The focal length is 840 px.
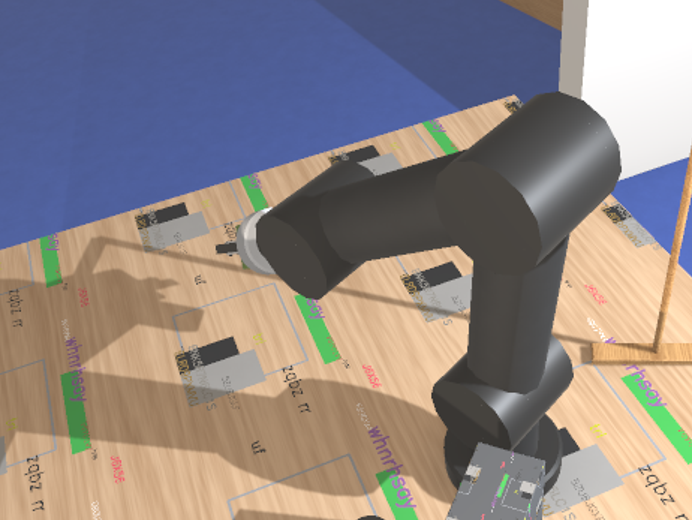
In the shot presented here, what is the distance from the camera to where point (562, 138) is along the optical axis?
63.0 cm

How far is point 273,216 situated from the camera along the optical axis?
2.758ft

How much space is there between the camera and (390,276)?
3.978 feet

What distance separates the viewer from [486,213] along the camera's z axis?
636 millimetres

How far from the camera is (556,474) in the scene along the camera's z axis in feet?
2.98

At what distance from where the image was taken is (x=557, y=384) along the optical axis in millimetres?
842

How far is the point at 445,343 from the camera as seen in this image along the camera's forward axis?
3.616 ft

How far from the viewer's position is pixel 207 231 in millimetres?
1344
